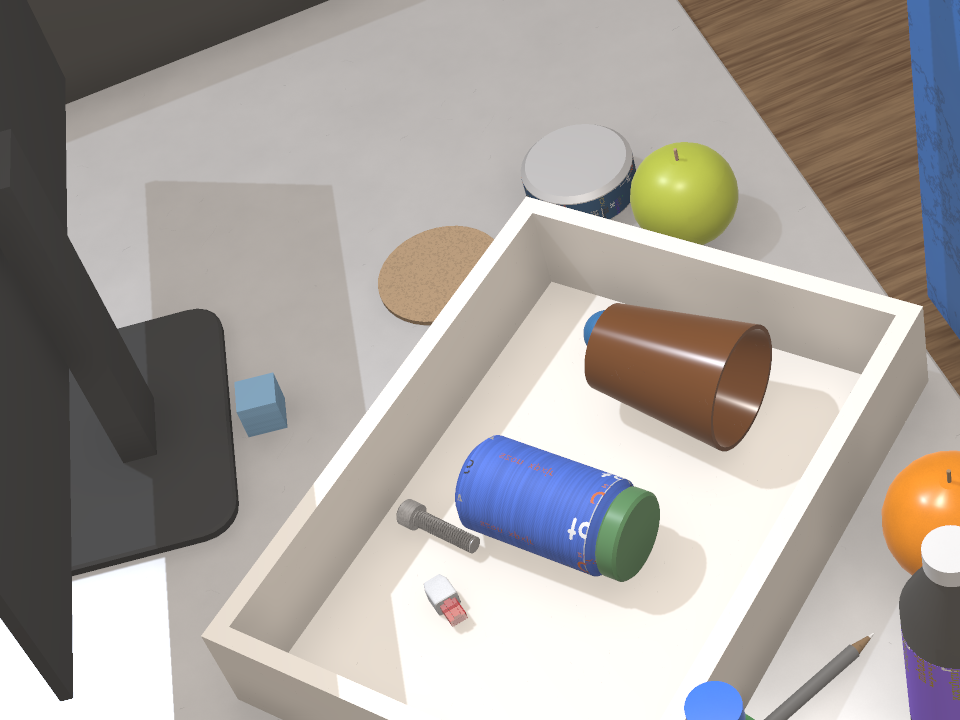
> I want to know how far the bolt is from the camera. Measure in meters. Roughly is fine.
From the lens, the bolt is about 1.3 meters away.
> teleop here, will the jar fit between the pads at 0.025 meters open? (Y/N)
N
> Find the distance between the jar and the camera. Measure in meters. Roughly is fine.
Measured from the camera, the jar is 1.2 meters away.
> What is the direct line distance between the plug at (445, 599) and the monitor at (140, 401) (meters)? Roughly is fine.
The distance separating the plug at (445, 599) and the monitor at (140, 401) is roughly 0.3 meters.
